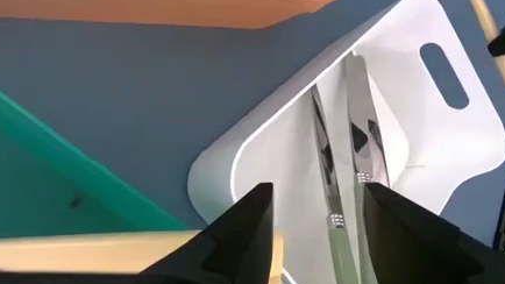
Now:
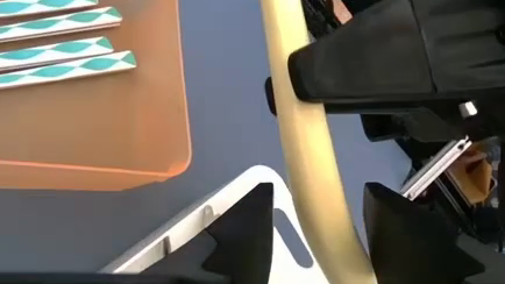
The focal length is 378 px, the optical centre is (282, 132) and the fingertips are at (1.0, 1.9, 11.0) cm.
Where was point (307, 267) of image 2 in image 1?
[460, 108]
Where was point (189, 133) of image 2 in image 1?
out of view
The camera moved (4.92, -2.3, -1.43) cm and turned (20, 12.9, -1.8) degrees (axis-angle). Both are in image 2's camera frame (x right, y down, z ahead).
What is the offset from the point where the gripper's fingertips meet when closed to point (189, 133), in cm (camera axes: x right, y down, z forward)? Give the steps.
In image 1: out of view, so can't triangulate
Estimated depth ≈ 25.9 cm
Right of the camera = (x - centre x) * depth / focal length = (189 - 282) * 25.9 / 378 = -6.4 cm
Down from the camera = (y - centre y) * depth / focal length = (133 - 132) * 25.9 / 378 = 0.1 cm
From the fingertips = (right, down, depth) - fingertips = (-6.4, 0.1, 25.9) - (1.0, 1.9, 11.0) = (-7.4, -1.8, 14.9) cm
Would closing now pinch that exact spot? no
